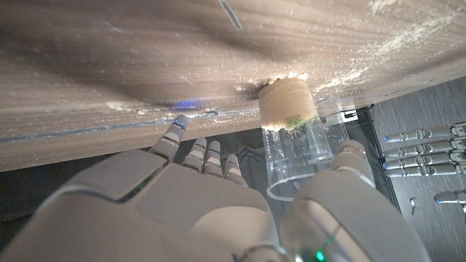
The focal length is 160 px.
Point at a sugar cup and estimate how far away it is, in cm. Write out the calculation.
Position in the image: (298, 138)
Edge pixels: (264, 141), (326, 136)
Size in the image = √((326 - 264)² + (141 - 136)²) = 62 px
Actual size ≈ 6.8 cm
Depth = focal length × actual size / size in the image = 160 × 6.8 / 62 = 17.5 cm
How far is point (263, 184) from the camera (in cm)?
60.3
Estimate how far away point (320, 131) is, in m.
0.177
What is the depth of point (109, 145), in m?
0.328
